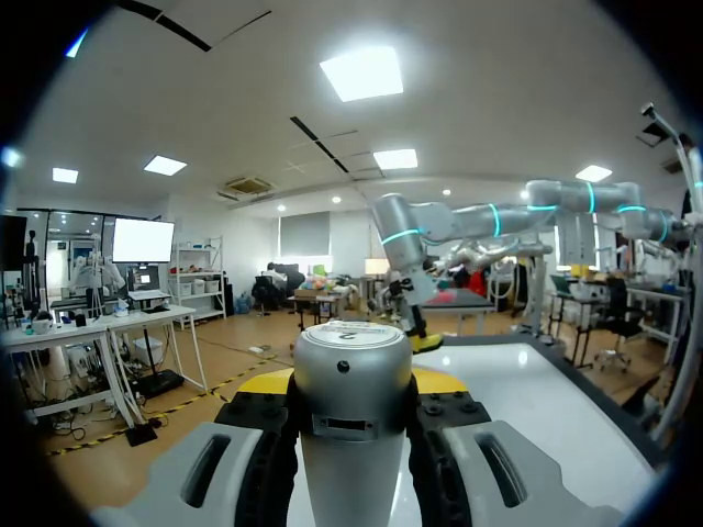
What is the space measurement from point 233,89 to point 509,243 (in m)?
2.65

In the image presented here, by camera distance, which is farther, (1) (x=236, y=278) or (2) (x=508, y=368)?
(1) (x=236, y=278)

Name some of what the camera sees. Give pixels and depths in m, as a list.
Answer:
- probe (352, 417): 0.073 m

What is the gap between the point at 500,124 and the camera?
6.341 ft

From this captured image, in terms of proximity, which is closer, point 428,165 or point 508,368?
point 508,368

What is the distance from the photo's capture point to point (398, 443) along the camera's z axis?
7.9cm

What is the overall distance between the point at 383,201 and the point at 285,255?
17.125 ft

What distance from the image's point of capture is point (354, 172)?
12.354 ft

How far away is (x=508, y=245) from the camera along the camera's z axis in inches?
56.62

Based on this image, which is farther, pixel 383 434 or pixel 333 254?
pixel 333 254

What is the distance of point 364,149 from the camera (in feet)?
9.59

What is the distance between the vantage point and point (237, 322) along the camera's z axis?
3997 mm

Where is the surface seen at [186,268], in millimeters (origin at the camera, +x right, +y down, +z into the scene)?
(-3403, -67, 3728)

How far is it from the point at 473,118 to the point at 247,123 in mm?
2523

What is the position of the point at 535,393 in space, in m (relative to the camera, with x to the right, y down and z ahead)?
(0.390, 0.267, 0.343)

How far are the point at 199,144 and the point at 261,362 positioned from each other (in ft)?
9.23

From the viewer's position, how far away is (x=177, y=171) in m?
2.63

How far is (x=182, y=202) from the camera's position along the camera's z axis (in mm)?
3604
